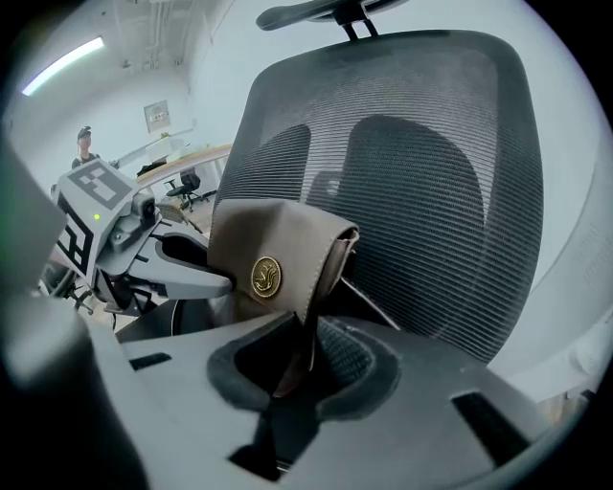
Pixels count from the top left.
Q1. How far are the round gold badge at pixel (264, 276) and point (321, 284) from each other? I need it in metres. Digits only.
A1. 0.055

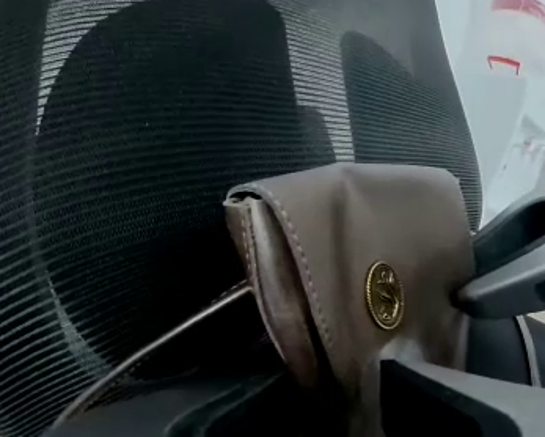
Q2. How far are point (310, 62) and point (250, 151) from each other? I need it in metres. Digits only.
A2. 0.083

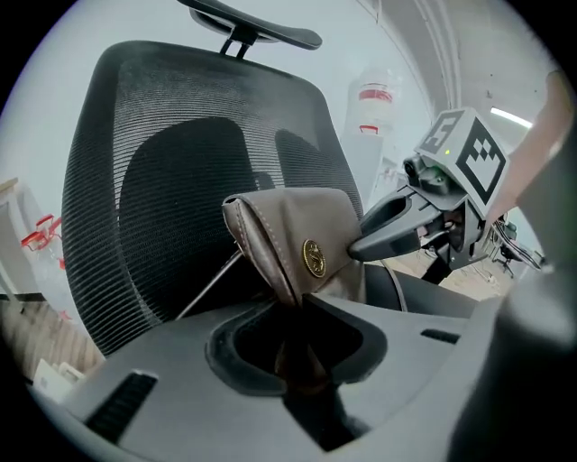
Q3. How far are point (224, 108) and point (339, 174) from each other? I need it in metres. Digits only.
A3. 0.232

